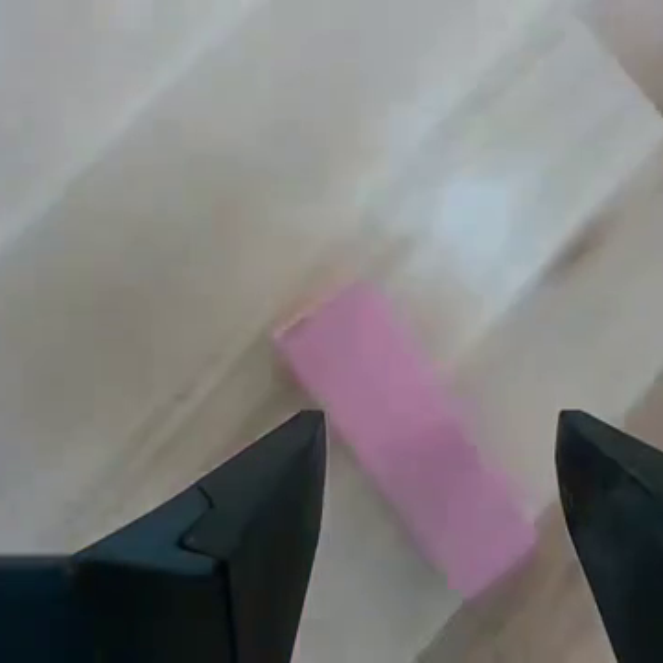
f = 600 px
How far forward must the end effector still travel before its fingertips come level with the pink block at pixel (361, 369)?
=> 0.03 meters
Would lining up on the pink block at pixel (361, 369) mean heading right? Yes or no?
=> No
